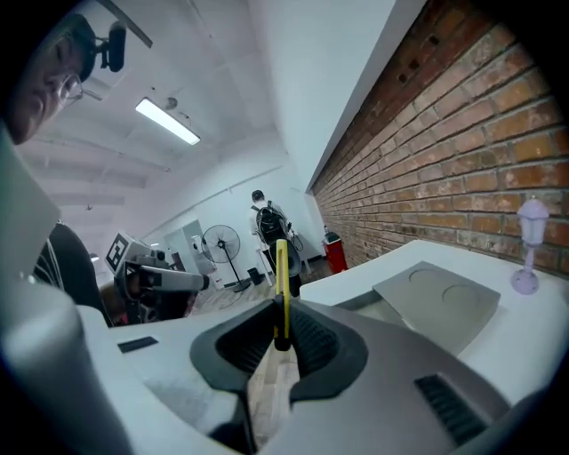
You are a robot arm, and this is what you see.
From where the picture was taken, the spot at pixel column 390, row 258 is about 0.46 metres away.
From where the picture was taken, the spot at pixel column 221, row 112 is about 1.66 metres away.
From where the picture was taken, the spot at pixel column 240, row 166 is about 2.50 metres away.
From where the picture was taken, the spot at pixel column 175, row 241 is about 2.76 metres away.
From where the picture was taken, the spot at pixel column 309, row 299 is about 0.43 metres away.
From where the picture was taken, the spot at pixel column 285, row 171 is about 2.49 metres away.
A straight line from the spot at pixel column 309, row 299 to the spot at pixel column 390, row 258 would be 0.37 metres long.
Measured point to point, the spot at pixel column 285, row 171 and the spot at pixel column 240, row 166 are 0.93 metres apart.
